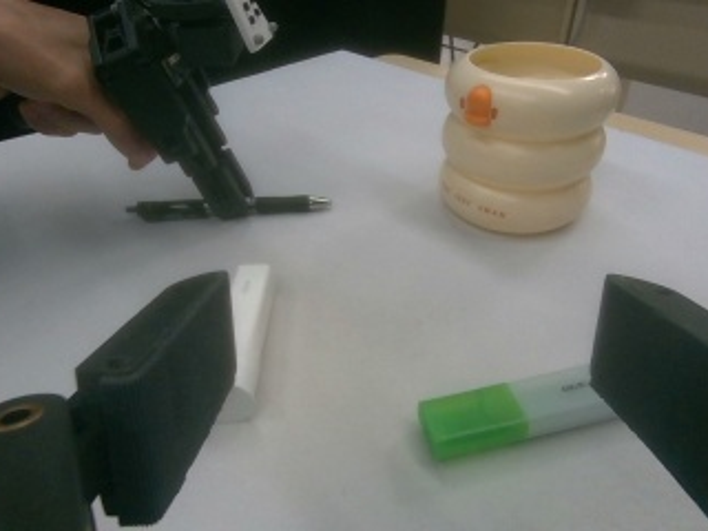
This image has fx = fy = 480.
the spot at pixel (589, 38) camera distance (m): 1.489
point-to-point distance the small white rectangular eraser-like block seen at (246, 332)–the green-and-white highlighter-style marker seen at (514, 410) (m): 0.125
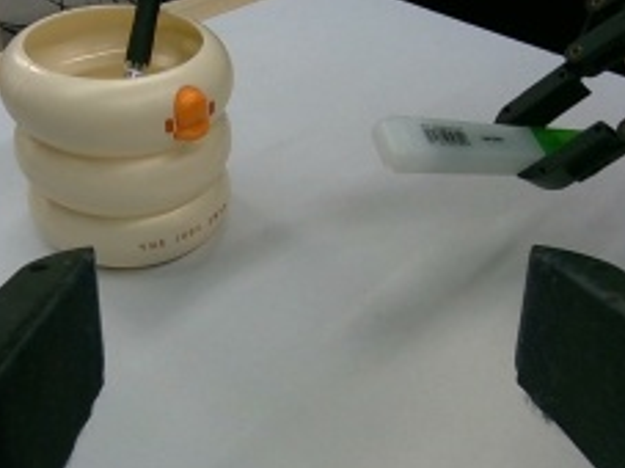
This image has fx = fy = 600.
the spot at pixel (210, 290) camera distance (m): 0.283
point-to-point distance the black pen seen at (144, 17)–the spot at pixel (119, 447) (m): 0.187
